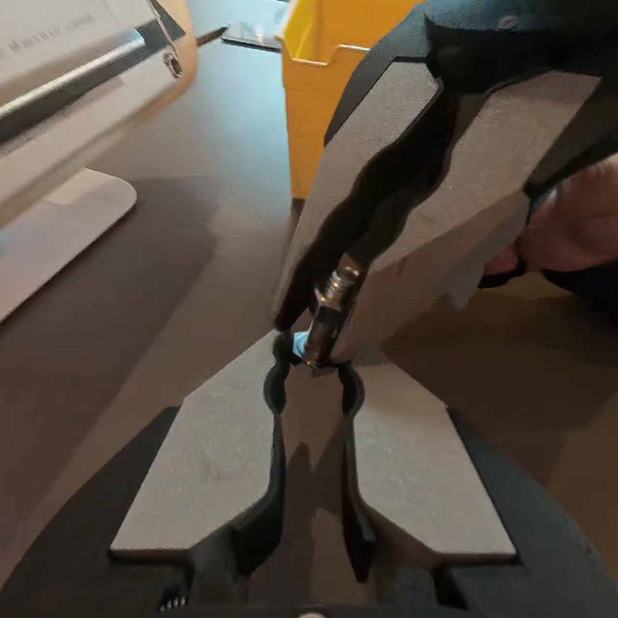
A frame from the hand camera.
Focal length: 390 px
[INFO] pixel <372, 81>-to-pixel <199, 149> depth gap (inches): 8
[INFO] depth at pixel <100, 571> (inches): 2
[INFO] pixel <75, 577> depth (from camera) (inches): 2
[INFO] pixel <344, 507> depth (from camera) (inches): 3
[INFO] measured depth of pixel <389, 271> (inches): 4
[INFO] camera depth of pixel <145, 490> (inches): 3
[INFO] est. distance pixel <199, 149> to pixel <344, 507> (inches): 14
